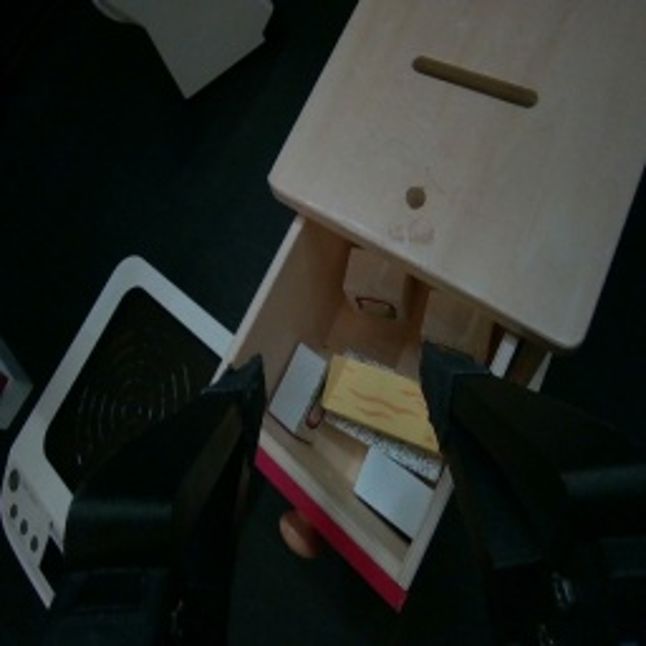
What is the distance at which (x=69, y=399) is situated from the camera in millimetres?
227

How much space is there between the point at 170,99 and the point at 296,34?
9.5 cm

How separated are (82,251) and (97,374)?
74mm

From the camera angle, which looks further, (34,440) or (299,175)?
(34,440)

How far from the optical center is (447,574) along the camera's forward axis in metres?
0.17

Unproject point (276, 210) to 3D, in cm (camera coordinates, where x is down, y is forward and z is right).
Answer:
(-4.8, 22.9, -2.8)

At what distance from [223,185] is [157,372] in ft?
0.30

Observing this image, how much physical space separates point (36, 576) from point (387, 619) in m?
0.19

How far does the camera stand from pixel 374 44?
143 mm

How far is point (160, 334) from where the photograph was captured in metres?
0.23

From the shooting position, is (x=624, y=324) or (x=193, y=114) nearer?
(x=624, y=324)

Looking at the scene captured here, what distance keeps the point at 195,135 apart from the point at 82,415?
0.15 metres

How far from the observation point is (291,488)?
5.34 inches

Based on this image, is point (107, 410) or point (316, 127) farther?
point (107, 410)

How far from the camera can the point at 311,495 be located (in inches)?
5.21

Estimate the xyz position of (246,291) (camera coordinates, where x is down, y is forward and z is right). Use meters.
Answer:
(-0.012, 0.220, -0.044)

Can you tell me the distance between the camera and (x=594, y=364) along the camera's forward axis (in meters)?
0.17

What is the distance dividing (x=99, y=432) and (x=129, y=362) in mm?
33

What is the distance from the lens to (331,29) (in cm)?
25.2

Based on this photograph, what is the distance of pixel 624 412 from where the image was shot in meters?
0.16

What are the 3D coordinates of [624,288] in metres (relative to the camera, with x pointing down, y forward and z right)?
(-0.011, 0.176, 0.135)
